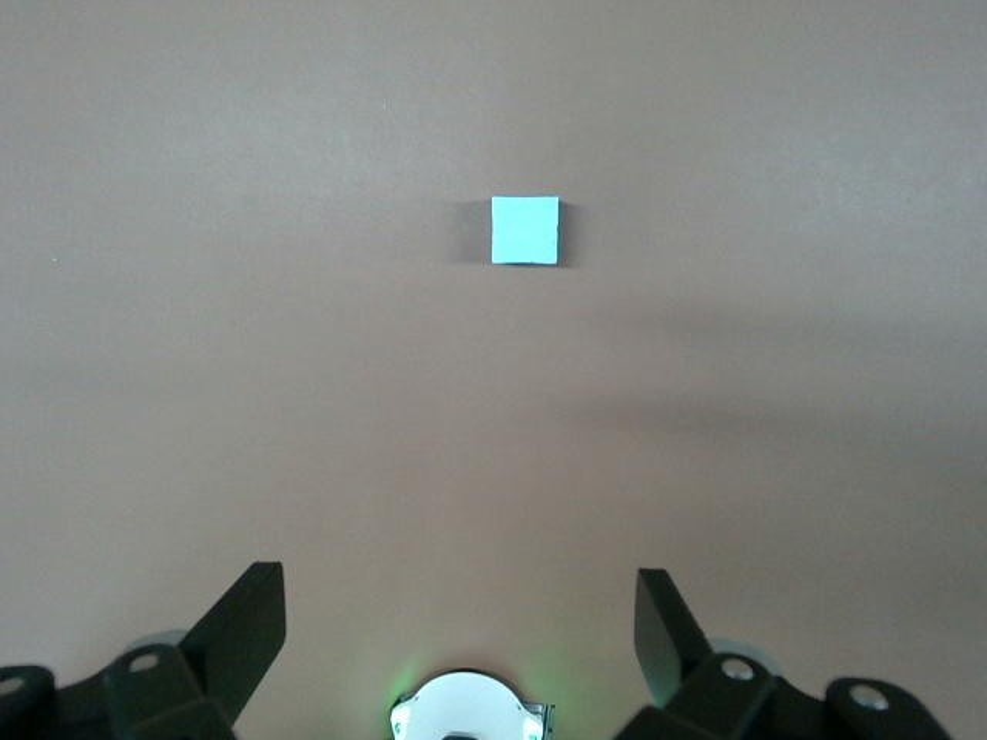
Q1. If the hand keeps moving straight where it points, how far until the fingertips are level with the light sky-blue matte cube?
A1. Still 38.5 centimeters.

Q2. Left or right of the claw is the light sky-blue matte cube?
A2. That's right.

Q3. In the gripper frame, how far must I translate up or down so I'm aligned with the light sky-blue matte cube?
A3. Just 16.9 centimeters up.

